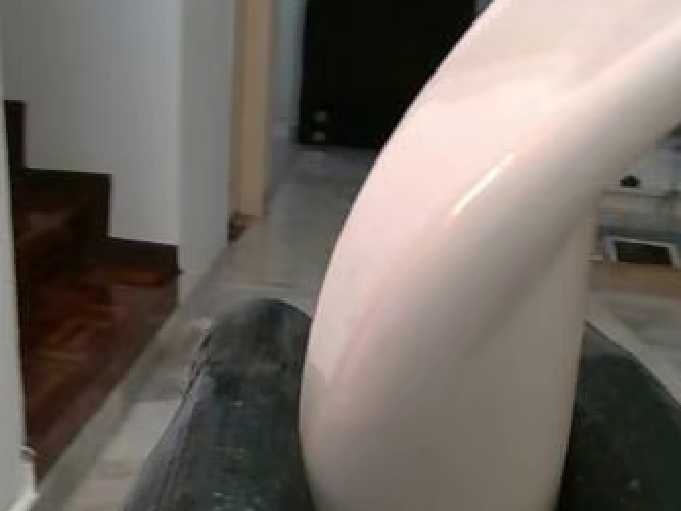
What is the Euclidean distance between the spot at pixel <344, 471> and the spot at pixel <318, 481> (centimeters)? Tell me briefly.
Around 0.3 centimetres, point to point.
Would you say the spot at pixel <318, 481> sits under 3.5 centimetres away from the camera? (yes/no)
no
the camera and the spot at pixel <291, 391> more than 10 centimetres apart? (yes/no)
no
